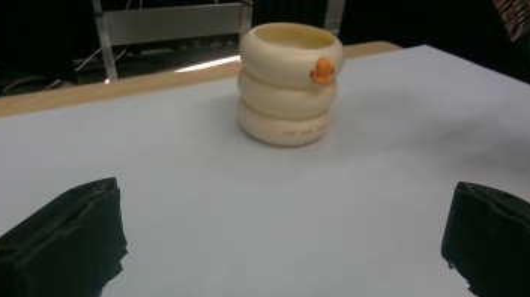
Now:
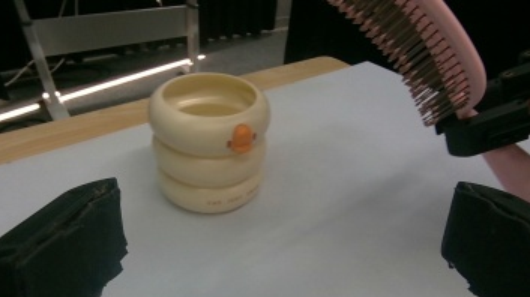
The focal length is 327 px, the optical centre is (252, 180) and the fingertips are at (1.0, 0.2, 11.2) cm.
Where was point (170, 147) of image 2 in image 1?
[256, 79]
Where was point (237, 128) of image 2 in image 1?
[320, 60]
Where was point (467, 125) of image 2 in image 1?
out of view
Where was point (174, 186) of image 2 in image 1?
[255, 118]
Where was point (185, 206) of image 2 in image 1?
[262, 137]
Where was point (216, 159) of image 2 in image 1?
[297, 91]
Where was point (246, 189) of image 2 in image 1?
[317, 126]
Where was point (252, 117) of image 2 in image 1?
[332, 54]
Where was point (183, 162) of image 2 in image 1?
[267, 92]
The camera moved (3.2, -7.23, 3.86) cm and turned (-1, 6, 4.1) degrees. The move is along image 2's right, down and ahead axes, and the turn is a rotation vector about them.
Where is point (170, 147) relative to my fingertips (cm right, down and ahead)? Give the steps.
Match in image 1: (256, 79)
Lens distortion: small
Without the rotation = (256, 79) rotated by (1, -6, -4.1) degrees = (214, 73)
Shift in y = 73 − 147 = -74 px
Pixels from centre = 73 − 180 = -107 px
Depth = (focal length × move down − pixels from centre × move ahead) ÷ shift = (327 × (-7.23) − (-107) × 3.86) ÷ (-74) = (-2364.21 − (-413.02)) ÷ (-74) = -1951.19 ÷ (-74) = 26.4 cm
Right of the camera = (x − centre x) × depth ÷ focal length = (170 − 252) × 26.4 ÷ 327 = -6.6 cm
Down from the camera = (y − centre y) × depth ÷ focal length = (147 − 180) × 26.4 ÷ 327 = -2.7 cm
Offset = (right, down, depth) − fingertips = (-6.6, -2.7, 26.4) − (1.0, 0.2, 11.2) = (-7.6, -2.9, 15.2) cm
Would closing now pinch that exact spot? no
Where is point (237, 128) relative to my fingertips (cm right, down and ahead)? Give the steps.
Match in image 1: (320, 60)
Lens distortion: small
Without the rotation = (320, 60) rotated by (1, -6, -4.1) degrees = (276, 52)
Shift in y = 52 − 128 = -76 px
Pixels from centre = 52 − 180 = -128 px
Depth = (focal length × move down − pixels from centre × move ahead) ÷ shift = (327 × (-7.23) − (-128) × 3.86) ÷ (-76) = (-2364.21 − (-494.08)) ÷ (-76) = -1870.13 ÷ (-76) = 24.6 cm
Right of the camera = (x − centre x) × depth ÷ focal length = (237 − 252) × 24.6 ÷ 327 = -1.1 cm
Down from the camera = (y − centre y) × depth ÷ focal length = (128 − 180) × 24.6 ÷ 327 = -3.9 cm
Offset = (right, down, depth) − fingertips = (-1.1, -3.9, 24.6) − (1.0, 0.2, 11.2) = (-2.1, -4.1, 13.4) cm
Would closing now pinch that exact spot? no
